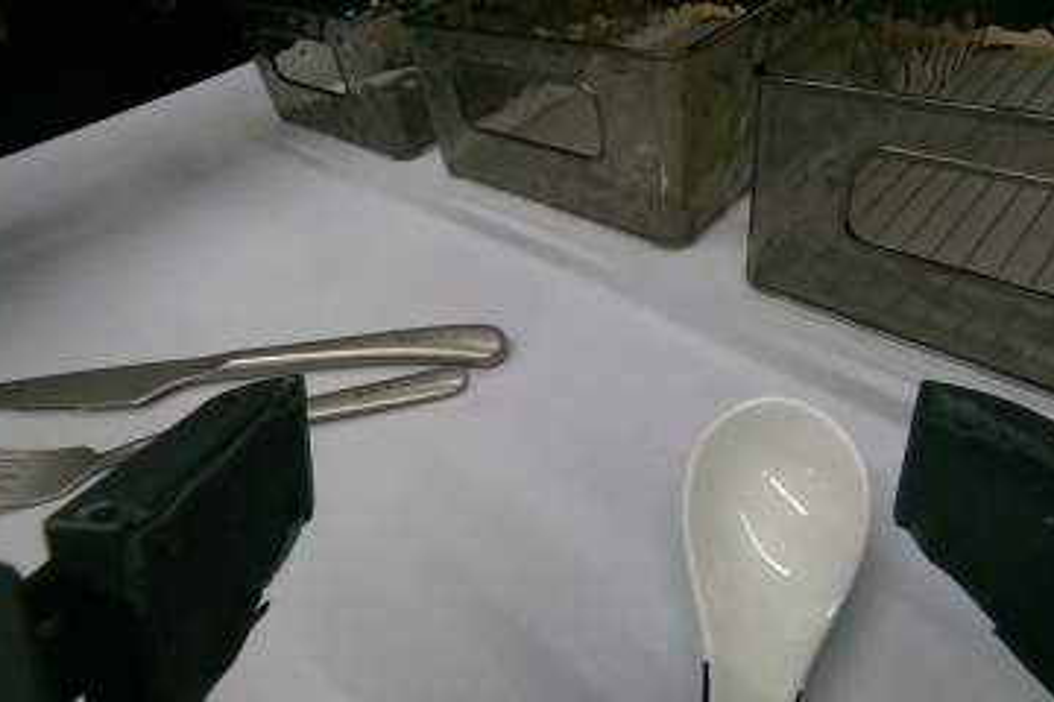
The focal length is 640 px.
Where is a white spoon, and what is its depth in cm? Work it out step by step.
Position in the image: (777, 527)
Edges: (686, 549), (862, 549)
Span in pixels = 862 - 686 = 176 px
Real span ≈ 3.8 cm
Depth = focal length · real span / span in pixels = 640 · 3.8 / 176 = 13.8 cm
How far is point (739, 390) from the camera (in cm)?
19.5
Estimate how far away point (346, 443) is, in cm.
20.7
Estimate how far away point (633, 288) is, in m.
0.240
